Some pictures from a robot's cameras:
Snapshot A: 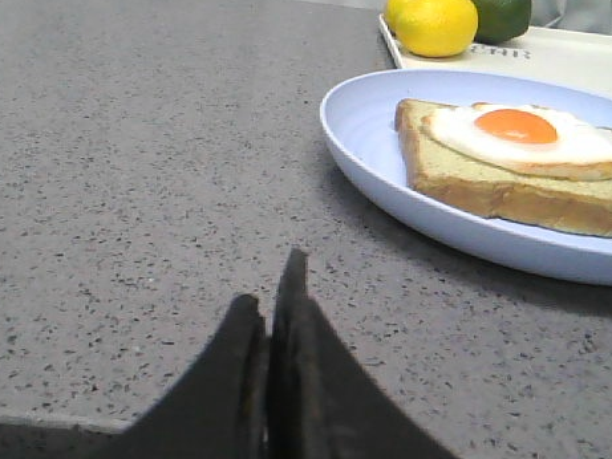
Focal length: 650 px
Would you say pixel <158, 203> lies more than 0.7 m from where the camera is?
No.
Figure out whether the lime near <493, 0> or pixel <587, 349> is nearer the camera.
Pixel <587, 349>.
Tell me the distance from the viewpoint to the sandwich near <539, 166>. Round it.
0.31 m.
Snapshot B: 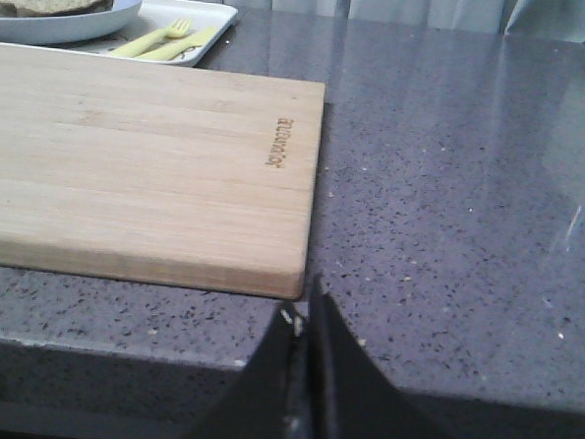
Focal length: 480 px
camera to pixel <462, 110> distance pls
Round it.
0.42 m.
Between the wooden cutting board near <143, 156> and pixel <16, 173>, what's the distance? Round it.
0.06 m.
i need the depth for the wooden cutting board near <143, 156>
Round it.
0.27 m.
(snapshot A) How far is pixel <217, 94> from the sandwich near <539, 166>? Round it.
0.22 m.
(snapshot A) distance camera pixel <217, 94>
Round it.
0.43 m.
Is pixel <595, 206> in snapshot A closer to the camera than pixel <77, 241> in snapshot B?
No.
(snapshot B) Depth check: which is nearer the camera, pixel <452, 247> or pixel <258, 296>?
Pixel <258, 296>.
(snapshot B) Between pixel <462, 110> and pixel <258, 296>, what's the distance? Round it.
0.30 m.
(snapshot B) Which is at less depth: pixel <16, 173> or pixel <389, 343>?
Pixel <389, 343>.
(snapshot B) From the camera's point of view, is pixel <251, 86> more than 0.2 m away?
Yes.
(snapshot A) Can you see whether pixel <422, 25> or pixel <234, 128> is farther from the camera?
Pixel <422, 25>.
